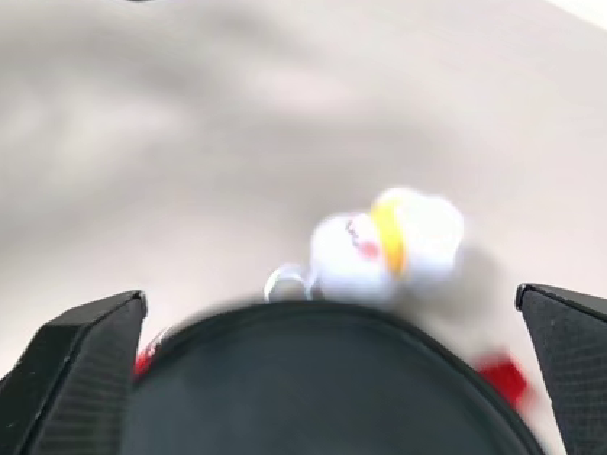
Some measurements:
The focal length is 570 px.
Guess how far the spot at pixel (365, 310) is from the lens. Give it in millimeters. -> 243 mm.
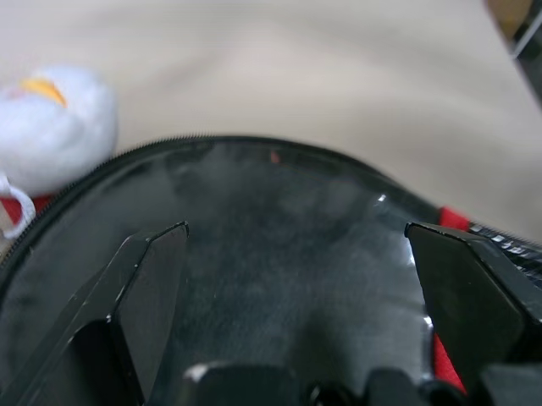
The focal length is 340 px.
Guess how far the spot at pixel (351, 271) is from the lens. Give it in millimeters. -> 147 mm.
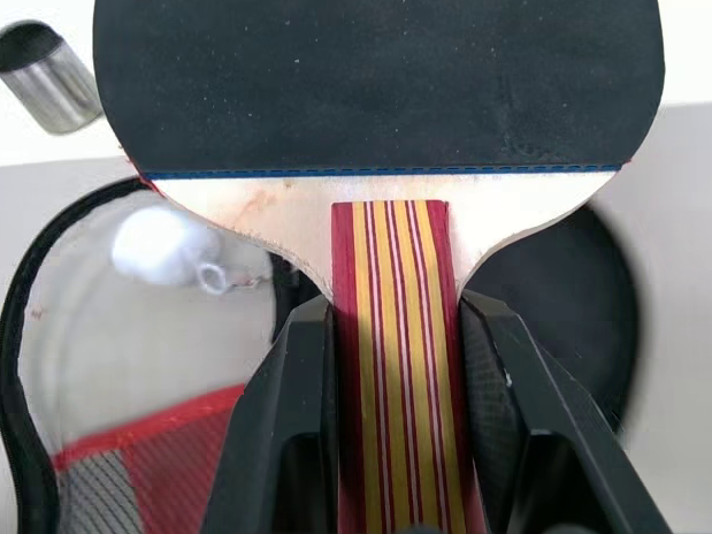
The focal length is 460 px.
Guess how far the spot at pixel (431, 14) is from the lens. Give it in millimeters. -> 109 mm.
